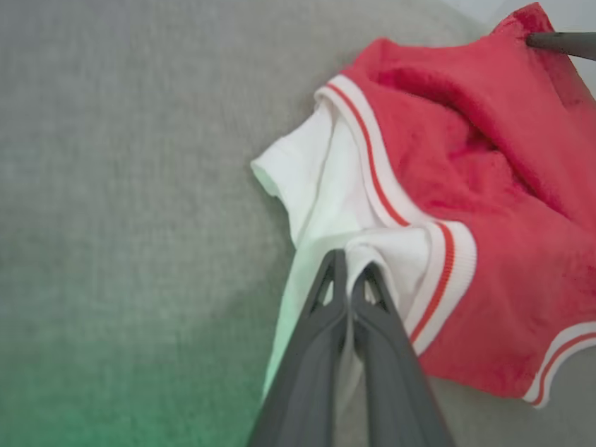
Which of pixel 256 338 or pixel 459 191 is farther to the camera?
pixel 459 191

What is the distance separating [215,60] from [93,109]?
0.172ft

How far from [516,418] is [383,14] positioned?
0.256 meters

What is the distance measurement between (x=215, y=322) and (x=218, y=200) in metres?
0.039

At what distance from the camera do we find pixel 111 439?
0.307 feet

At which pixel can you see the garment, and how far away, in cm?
(504, 191), 16.9 cm

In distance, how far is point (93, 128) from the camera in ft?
0.383

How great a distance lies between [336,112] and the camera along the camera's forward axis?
146 mm

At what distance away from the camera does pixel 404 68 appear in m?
0.169

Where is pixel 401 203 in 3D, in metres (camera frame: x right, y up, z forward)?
(0.042, 0.008, 0.134)

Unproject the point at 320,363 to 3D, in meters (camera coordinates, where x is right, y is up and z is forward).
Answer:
(0.004, -0.026, 0.066)

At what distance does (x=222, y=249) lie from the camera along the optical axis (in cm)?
11.7

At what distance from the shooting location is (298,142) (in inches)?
5.34

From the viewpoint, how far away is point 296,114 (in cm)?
15.0

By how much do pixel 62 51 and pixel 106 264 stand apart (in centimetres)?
7.8

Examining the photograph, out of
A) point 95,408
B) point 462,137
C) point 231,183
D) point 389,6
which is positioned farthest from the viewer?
point 389,6

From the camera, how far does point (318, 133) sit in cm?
14.0

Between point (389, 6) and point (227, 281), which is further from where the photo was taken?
point (389, 6)
